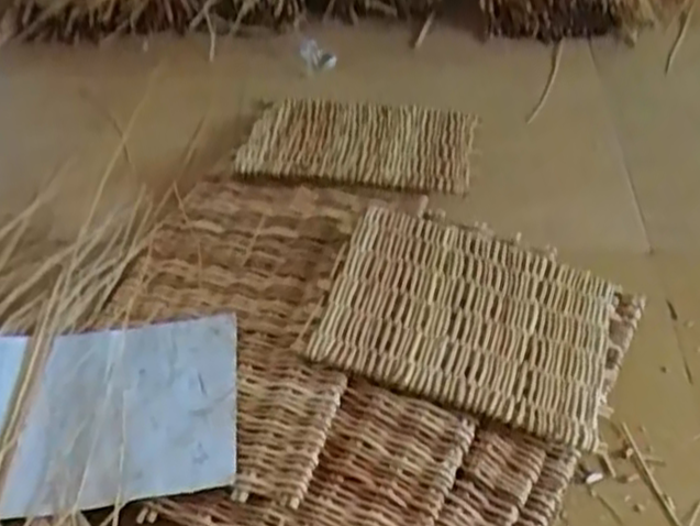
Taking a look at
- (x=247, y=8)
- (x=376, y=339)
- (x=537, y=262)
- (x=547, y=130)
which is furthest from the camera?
(x=247, y=8)

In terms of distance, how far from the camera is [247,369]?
34.54 inches

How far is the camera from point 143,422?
0.85 m

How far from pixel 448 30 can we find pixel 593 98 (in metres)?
0.27

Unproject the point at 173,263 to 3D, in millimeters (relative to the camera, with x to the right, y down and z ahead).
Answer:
(-223, 1, 1029)

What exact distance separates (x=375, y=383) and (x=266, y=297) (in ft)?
0.59

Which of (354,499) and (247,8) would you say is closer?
(354,499)

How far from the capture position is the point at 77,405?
883 mm

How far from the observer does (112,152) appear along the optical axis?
3.969 feet

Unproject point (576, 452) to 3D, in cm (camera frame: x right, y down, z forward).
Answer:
(23.8, 19.9, 85.3)

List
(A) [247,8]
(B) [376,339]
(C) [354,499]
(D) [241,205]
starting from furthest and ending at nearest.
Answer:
(A) [247,8] → (D) [241,205] → (B) [376,339] → (C) [354,499]

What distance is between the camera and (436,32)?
4.591ft

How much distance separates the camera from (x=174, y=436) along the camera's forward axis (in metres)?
0.83

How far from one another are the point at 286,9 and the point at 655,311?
0.88 m

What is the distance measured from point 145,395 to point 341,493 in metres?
0.24

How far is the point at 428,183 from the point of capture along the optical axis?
108.7 centimetres

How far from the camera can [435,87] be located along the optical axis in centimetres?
132.6

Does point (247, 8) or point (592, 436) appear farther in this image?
point (247, 8)

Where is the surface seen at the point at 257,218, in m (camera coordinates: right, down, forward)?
(-0.119, -0.057, 1.052)

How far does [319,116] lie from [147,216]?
0.30 m

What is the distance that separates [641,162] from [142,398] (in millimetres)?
813

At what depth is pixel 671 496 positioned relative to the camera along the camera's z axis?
0.86m

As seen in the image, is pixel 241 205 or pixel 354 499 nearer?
pixel 354 499
